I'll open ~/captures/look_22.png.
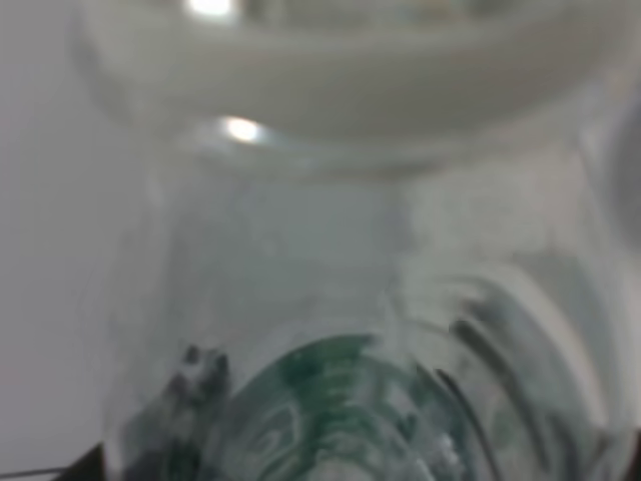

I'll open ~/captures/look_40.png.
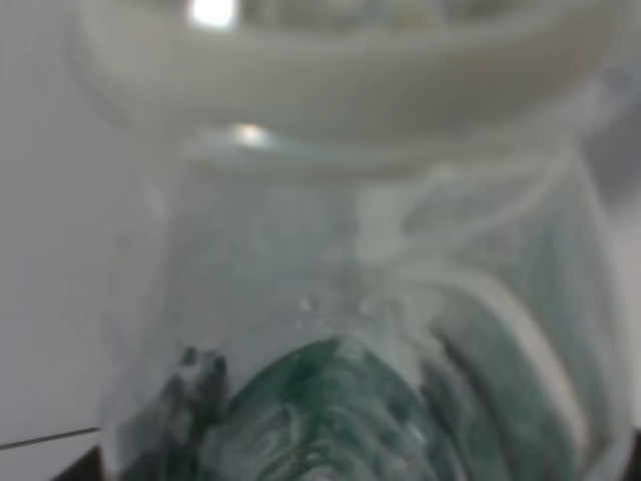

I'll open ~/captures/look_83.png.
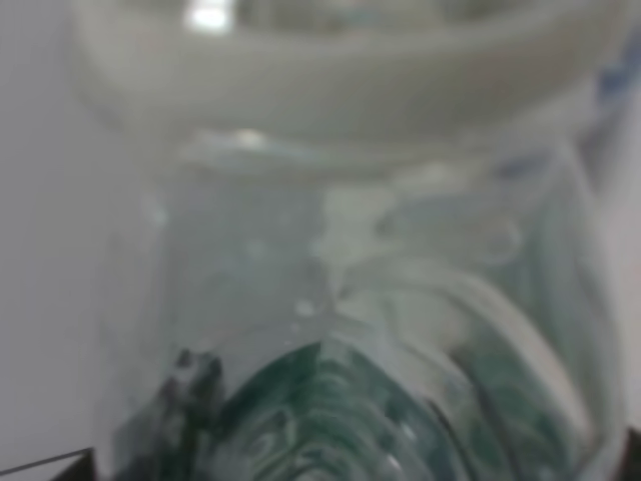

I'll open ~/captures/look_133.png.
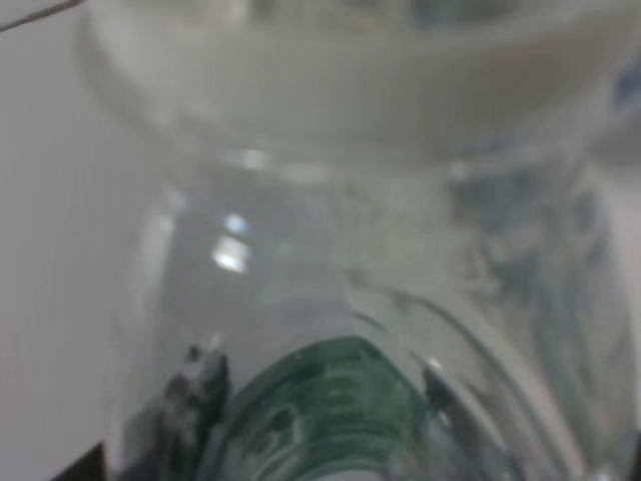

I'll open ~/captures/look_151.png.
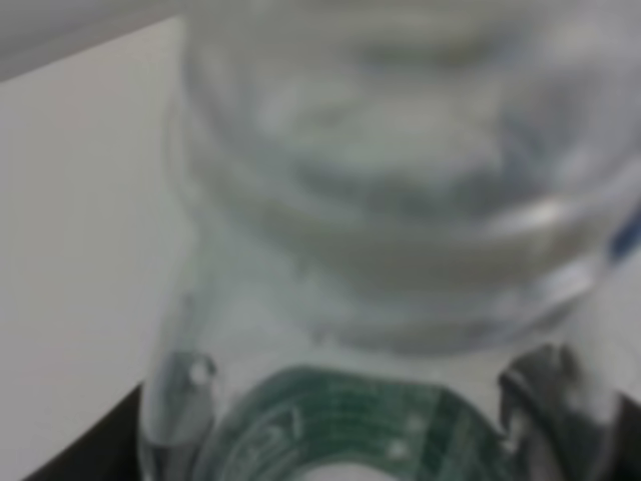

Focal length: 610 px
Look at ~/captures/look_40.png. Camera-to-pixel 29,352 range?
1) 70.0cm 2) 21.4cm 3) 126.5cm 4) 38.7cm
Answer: 2
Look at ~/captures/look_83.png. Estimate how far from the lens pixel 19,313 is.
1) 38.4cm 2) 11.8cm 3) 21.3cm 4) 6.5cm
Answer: 3
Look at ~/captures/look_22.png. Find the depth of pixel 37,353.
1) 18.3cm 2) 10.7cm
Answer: 1
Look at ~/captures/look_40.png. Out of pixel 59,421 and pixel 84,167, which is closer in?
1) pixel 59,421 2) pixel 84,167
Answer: 2
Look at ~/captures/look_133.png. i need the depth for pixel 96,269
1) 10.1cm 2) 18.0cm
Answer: 2
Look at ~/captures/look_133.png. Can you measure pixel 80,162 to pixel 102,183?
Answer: 1.1cm
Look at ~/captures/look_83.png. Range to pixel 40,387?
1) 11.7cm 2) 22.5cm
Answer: 2
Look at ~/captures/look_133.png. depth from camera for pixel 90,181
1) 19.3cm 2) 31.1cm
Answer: 1
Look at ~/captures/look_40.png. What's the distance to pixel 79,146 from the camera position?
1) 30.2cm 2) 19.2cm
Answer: 2
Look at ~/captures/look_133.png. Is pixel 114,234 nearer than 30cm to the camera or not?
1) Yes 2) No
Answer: 1
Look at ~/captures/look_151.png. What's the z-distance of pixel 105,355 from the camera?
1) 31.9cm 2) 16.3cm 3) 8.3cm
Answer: 2
